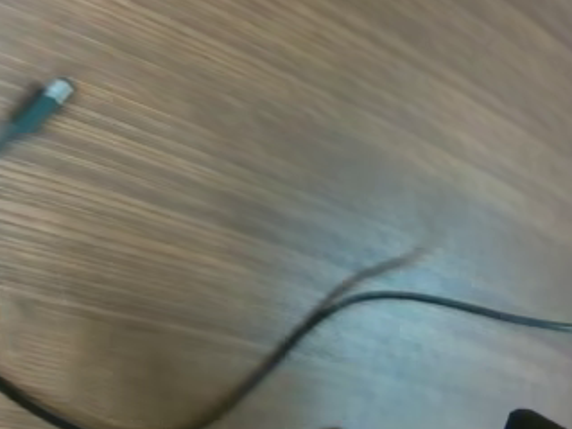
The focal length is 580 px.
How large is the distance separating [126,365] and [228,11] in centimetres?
14.2

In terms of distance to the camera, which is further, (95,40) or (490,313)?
(490,313)

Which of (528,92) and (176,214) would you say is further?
(528,92)

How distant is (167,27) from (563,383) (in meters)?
0.287

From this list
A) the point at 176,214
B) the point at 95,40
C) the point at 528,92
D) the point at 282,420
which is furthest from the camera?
the point at 528,92

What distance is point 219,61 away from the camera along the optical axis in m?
0.220

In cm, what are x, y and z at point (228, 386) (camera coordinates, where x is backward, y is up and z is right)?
(-24.8, -7.4, -2.5)

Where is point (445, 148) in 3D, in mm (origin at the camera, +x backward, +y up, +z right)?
(-272, 30, 71)

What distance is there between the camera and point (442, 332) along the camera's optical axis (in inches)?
11.52

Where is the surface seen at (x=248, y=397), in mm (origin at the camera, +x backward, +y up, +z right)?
(-253, -80, -17)

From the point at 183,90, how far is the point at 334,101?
0.210ft

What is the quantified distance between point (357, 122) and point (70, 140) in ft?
0.385

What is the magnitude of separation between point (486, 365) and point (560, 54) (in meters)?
0.157

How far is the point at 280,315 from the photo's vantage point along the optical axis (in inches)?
9.91

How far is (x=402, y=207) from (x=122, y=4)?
0.480 feet

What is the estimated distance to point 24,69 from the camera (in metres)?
0.191

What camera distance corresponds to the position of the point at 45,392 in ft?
0.703

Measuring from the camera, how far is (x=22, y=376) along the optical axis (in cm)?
20.9

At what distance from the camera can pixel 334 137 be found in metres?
0.246

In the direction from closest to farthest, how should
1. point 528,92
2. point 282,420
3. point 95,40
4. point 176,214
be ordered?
point 95,40 → point 176,214 → point 282,420 → point 528,92

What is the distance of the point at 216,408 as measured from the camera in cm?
24.7

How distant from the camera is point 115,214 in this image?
0.213m
